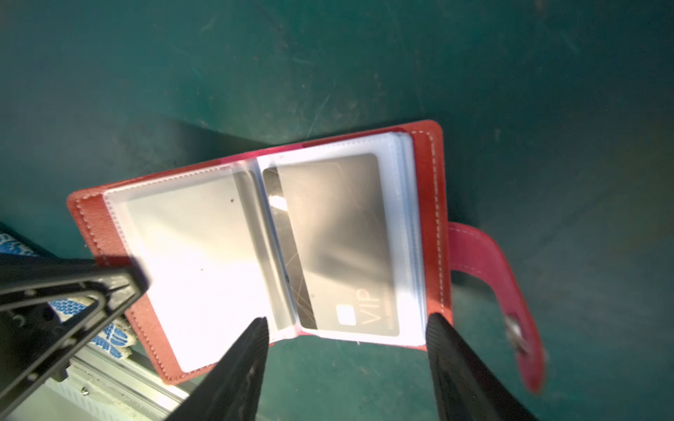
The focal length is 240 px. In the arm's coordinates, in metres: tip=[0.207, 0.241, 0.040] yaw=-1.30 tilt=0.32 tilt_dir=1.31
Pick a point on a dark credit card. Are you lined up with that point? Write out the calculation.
Dark credit card: at (338, 237)
Where the gripper would land: (357, 307)
Gap right in the image ≈ -0.010 m
Gap up in the image ≈ 0.033 m
Image right, in the arm's axes = (cos(yaw), sin(yaw)) = (cos(-1.30), sin(-1.30)) = (0.267, -0.964)
Image up, in the arm's axes = (-sin(yaw), cos(yaw)) = (0.964, 0.267)
Move = gap right × image right + gap up × image up = -0.010 × (0.267, -0.964) + 0.033 × (0.964, 0.267) = (0.029, 0.018) m
Goal = tip + move = (0.207, 0.241) + (0.029, 0.018) = (0.236, 0.259) m
Distance to move = √(0.029² + 0.018²) = 0.034 m
Lined up (within 0.02 m)? 0.034 ≥ 0.02, so no
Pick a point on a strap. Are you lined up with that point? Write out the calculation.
Strap: at (485, 262)
Where the gripper would land: (357, 307)
Gap right in the image ≈ 0.051 m
Gap up in the image ≈ 0.025 m
Image right, in the arm's axes = (cos(yaw), sin(yaw)) = (cos(-1.30), sin(-1.30)) = (0.267, -0.964)
Image up, in the arm's axes = (-sin(yaw), cos(yaw)) = (0.964, 0.267)
Move = gap right × image right + gap up × image up = 0.051 × (0.267, -0.964) + 0.025 × (0.964, 0.267) = (0.038, -0.042) m
Goal = tip + move = (0.207, 0.241) + (0.038, -0.042) = (0.245, 0.199) m
Distance to move = √(0.038² + (-0.042)²) = 0.057 m
Lined up (within 0.02 m)? 0.057 ≥ 0.02, so no
